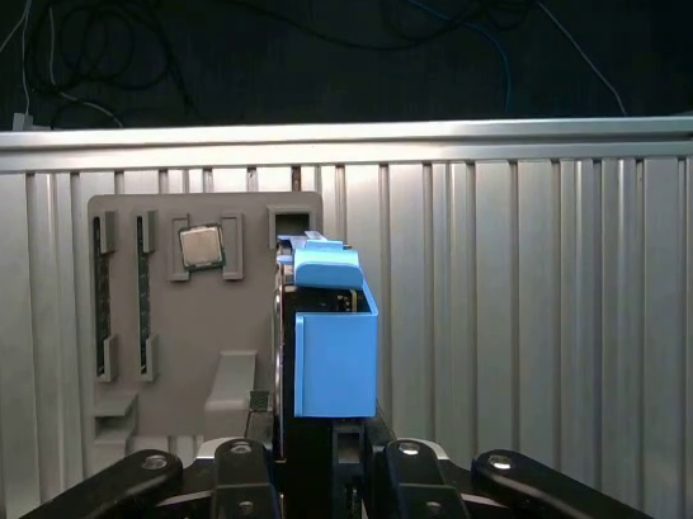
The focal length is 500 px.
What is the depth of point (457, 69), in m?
1.295
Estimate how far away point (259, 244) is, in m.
0.446
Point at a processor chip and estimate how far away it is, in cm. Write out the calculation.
Location: (203, 253)
Edges: (199, 226), (204, 268)
Span in the image = √((204 − 199)² + (268 − 226)²) = 42 px
Real span ≈ 3.7 cm
Depth = focal length × real span / span in the image = 500 × 3.7 / 42 = 44.0 cm
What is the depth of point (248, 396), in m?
0.325
